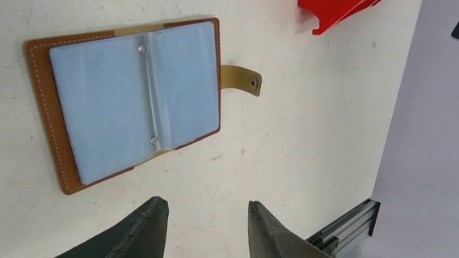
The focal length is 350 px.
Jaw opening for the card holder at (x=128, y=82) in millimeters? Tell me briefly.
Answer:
About 100 mm.
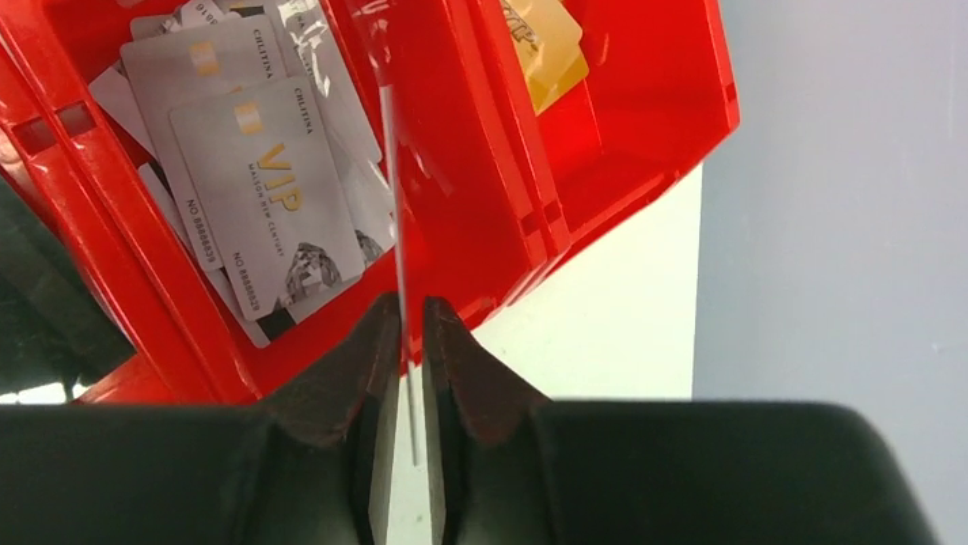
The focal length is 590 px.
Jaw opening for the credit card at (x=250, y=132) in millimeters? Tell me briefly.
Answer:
About 51 mm.
